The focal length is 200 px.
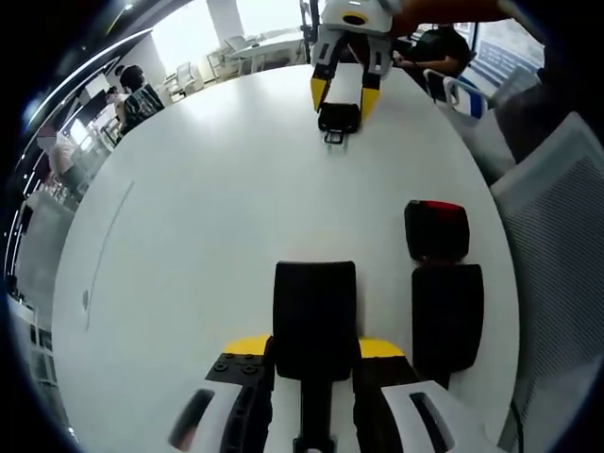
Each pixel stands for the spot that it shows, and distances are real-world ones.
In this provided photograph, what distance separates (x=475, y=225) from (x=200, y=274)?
0.270 metres

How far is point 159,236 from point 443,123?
1.407 feet

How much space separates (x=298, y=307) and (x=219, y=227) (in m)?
0.121

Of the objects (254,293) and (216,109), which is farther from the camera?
(216,109)

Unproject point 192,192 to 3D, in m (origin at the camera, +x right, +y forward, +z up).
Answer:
(-0.143, 0.208, 0.058)

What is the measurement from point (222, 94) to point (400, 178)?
0.459m

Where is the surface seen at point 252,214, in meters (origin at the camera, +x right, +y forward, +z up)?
(-0.054, 0.181, 0.024)

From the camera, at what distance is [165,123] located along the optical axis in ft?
1.166

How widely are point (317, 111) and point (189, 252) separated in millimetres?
226

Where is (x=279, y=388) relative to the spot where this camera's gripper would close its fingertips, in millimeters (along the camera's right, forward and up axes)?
(-26, 0, -50)

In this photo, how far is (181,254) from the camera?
0.173m

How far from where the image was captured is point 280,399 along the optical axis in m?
0.111

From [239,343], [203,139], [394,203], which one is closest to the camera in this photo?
[239,343]

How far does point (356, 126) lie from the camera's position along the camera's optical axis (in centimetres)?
21.1

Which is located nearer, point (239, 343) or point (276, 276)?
point (239, 343)

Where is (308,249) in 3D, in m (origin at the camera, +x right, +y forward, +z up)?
(-0.002, 0.160, -0.008)

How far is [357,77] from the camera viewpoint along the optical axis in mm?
314

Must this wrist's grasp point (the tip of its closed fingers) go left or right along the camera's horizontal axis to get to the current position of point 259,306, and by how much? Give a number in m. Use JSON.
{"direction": "left", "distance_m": 0.043}

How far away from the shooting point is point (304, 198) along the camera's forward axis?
0.598ft

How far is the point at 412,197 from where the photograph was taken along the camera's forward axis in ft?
0.560

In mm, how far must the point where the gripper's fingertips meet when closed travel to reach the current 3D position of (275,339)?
28

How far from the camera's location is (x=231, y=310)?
145 millimetres

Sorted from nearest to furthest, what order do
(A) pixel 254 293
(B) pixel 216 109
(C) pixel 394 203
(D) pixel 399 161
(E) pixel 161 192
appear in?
1. (A) pixel 254 293
2. (C) pixel 394 203
3. (D) pixel 399 161
4. (E) pixel 161 192
5. (B) pixel 216 109

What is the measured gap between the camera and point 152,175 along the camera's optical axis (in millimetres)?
247

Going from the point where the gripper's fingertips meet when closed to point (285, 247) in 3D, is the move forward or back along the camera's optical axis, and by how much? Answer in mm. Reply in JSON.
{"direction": "forward", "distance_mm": 47}

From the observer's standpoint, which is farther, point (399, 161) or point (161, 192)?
point (161, 192)

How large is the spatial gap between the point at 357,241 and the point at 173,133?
1.390 feet
